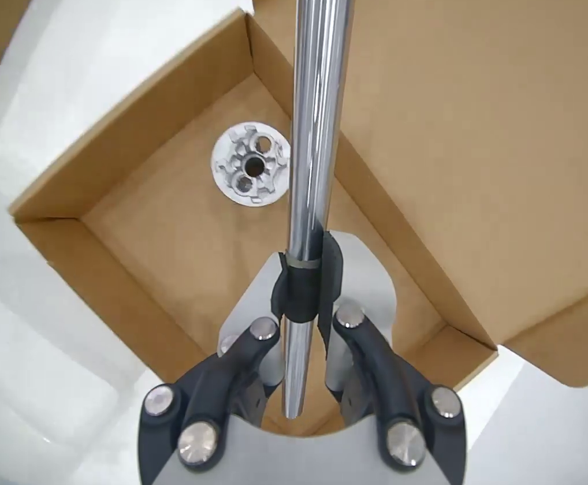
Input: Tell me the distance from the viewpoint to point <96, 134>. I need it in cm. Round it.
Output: Maybe 18 centimeters.
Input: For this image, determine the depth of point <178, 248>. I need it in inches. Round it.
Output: Close to 10 inches.
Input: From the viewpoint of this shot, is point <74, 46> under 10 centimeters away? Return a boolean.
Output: False
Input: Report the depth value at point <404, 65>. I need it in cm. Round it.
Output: Somewhere near 17 centimeters.
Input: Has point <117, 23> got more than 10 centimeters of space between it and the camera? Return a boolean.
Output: True
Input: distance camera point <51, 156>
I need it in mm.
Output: Roughly 252 millimeters from the viewpoint.
